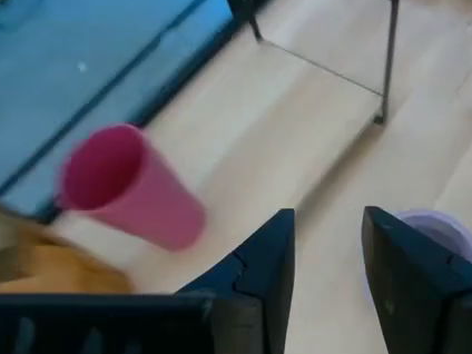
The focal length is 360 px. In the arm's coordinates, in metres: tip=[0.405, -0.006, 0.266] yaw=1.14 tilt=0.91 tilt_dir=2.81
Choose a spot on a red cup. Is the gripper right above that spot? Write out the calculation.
Red cup: at (115, 161)
Spot straight below the gripper: (336, 336)
Error right in the image ≈ -0.170 m
Error up in the image ≈ 0.114 m
Image right, in the arm's axes = (cos(yaw), sin(yaw)) = (cos(1.14), sin(1.14)) = (0.418, 0.909)
Image up, in the arm's axes = (-sin(yaw), cos(yaw)) = (-0.909, 0.418)
Move = error right × image right + error up × image up = -0.170 × (0.418, 0.909) + 0.114 × (-0.909, 0.418) = (-0.175, -0.107) m
New position = tip + move = (0.405, -0.006) + (-0.175, -0.107) = (0.230, -0.113) m
Distance to move = √((-0.175)² + (-0.107)²) = 0.205 m
Lined up (within 0.02 m)? 0.205 ≥ 0.02, so no
